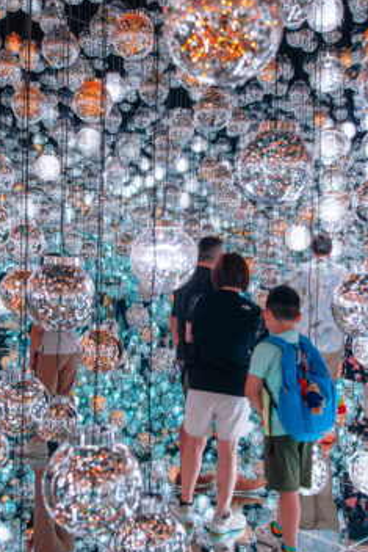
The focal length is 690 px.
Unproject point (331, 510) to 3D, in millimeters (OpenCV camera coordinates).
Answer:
(859, 1368, 4046)

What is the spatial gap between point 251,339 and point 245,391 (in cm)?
32

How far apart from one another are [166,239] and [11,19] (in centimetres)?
561

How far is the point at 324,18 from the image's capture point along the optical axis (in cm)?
382

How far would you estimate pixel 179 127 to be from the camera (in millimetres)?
5644

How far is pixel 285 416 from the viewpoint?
3205 mm

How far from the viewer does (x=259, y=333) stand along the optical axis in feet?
13.2

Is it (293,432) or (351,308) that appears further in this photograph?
(293,432)

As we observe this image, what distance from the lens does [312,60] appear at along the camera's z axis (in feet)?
21.5

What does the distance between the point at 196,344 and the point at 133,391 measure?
13.8ft

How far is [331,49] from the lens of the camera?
226 inches

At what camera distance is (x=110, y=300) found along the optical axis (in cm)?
1010

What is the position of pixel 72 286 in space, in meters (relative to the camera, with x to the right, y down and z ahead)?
(-0.35, 0.03, 2.15)

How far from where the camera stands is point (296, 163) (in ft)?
7.26

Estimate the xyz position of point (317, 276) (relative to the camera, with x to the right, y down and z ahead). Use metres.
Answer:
(0.88, 0.01, 4.60)

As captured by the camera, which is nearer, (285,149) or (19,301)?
(285,149)

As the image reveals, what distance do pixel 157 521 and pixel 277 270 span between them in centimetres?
487

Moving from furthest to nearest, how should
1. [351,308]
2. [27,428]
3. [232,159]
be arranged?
[232,159] → [27,428] → [351,308]

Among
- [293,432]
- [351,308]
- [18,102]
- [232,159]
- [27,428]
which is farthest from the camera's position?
[232,159]

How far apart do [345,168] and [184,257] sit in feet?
13.3

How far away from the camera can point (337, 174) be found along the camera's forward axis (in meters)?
5.10

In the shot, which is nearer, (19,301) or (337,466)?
(19,301)

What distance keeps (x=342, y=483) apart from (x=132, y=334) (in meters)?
5.25
